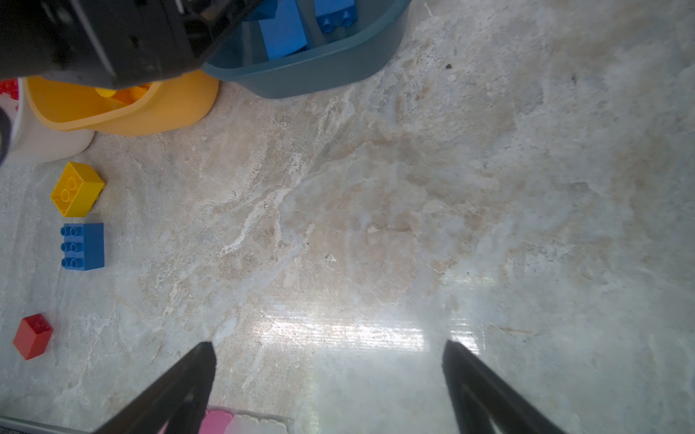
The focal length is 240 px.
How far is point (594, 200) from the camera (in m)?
0.16
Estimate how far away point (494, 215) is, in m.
0.18
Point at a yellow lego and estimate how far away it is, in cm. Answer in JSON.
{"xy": [80, 184], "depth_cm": 26.4}
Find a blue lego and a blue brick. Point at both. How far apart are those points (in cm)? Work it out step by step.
Blue lego: pixel (83, 237), depth ~ 26.2 cm
Blue brick: pixel (283, 33), depth ~ 17.9 cm
Difference across the image ~ 27.4 cm
Depth difference = 26.2 - 17.9 = 8.3 cm
Distance = sqrt(difference across the image**2 + depth difference**2) = sqrt(27.4**2 + 8.3**2) = 28.6 cm
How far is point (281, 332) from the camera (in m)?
0.22
